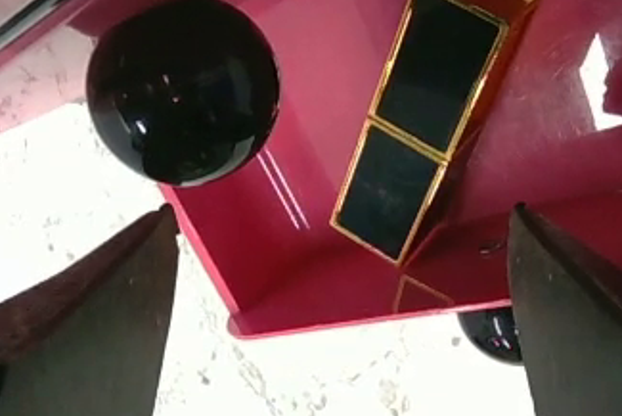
**Question:** What's the grasp width for the round black knob near (184, 81) in inches?
**Answer:** Roughly 1.2 inches.

